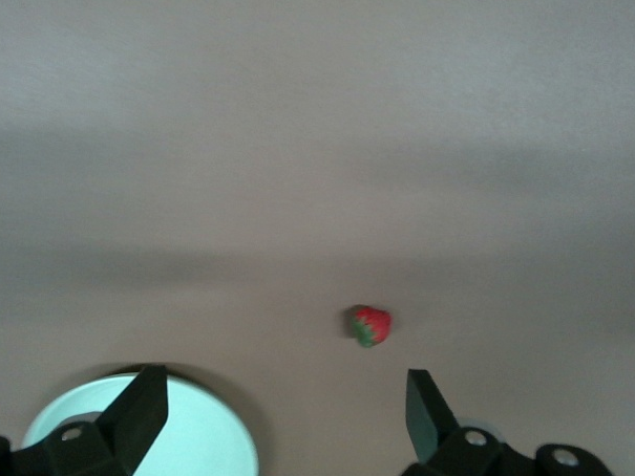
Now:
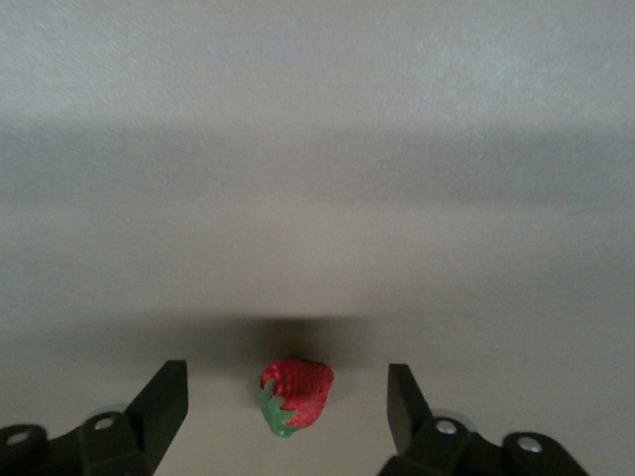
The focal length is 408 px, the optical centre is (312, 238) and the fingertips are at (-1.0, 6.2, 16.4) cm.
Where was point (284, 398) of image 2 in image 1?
[377, 326]
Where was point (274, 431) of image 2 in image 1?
[362, 343]
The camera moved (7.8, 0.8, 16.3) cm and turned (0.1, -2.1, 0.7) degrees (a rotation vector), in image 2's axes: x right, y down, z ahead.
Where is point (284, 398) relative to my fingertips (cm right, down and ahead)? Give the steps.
Match in image 1: (377, 326)
Lens distortion: small
Without the rotation = (377, 326) rotated by (-0.1, 2.1, -0.7) degrees = (394, 326)
Shift in x = 394 − 284 = 110 px
Pixels from centre = 394 − 312 = 82 px
Depth = (focal length × move right − pixels from centre × move ahead) / shift = (408 × 7.8 − 82 × 16.3) / 110 = (3182.4 − 1336.6) / 110 = 1845.8 / 110 = 16.8 cm
Right of the camera = (x − centre x) × depth / focal length = (284 − 312) × 16.8 / 408 = -1.2 cm
Down from the camera = (y − centre y) × depth / focal length = (398 − 238) × 16.8 / 408 = 6.6 cm
Offset = (right, down, depth) − fingertips = (-1.2, 6.6, 16.8) − (-1.0, 6.2, 16.4) = (-0.2, 0.4, 0.4) cm
Between the fingers? yes
